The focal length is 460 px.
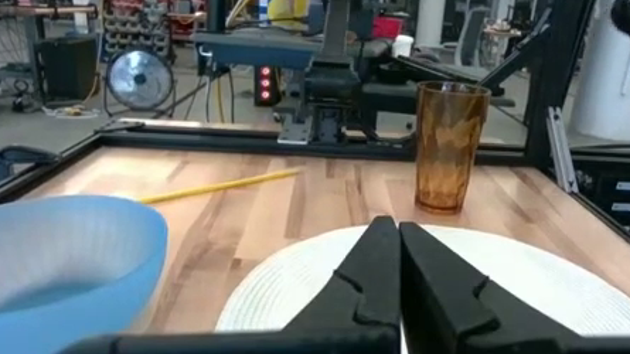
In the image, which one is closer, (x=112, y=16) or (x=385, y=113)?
(x=385, y=113)

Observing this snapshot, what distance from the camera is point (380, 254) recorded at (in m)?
0.085

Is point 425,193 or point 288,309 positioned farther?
point 425,193

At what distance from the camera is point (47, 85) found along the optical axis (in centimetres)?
371.2

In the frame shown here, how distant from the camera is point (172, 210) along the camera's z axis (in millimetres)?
472

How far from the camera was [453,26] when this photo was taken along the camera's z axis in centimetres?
404.5

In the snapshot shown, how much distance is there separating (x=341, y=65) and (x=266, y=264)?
1.290 ft

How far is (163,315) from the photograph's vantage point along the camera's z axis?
326 millimetres

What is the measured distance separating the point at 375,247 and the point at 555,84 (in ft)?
2.146

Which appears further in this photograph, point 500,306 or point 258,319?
point 258,319

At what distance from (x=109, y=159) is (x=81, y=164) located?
0.032m

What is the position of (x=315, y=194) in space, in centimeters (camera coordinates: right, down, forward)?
(0.2, 2.0, 52.8)

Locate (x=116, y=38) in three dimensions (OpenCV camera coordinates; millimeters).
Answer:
(-1456, -1025, 3512)

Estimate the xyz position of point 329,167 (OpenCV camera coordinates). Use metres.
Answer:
(0.020, -0.012, 0.601)

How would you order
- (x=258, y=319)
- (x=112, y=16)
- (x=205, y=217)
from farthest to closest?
(x=112, y=16), (x=205, y=217), (x=258, y=319)

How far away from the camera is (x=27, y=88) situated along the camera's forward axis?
3760 millimetres

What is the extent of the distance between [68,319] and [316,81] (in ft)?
1.641

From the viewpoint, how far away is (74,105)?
3682 mm

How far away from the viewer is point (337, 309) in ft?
0.214

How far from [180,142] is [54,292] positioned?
331 mm

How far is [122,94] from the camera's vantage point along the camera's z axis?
11.164ft

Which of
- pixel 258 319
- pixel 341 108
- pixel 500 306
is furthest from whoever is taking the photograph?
pixel 341 108

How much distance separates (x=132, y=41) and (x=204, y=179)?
10.940ft
